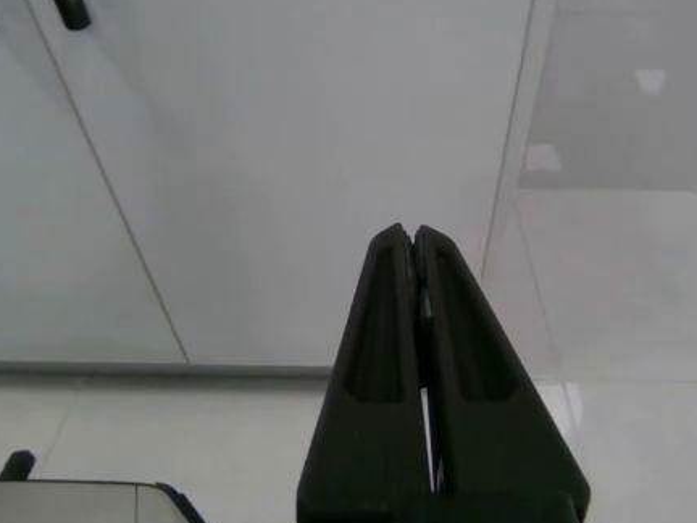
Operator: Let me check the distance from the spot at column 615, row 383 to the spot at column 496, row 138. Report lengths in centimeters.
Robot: approx. 53.4 centimeters
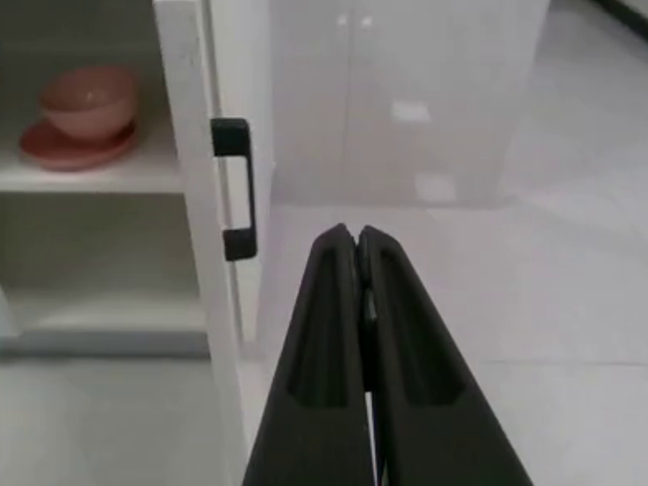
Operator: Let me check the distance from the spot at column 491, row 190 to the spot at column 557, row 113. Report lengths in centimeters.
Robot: approx. 49.7 centimeters
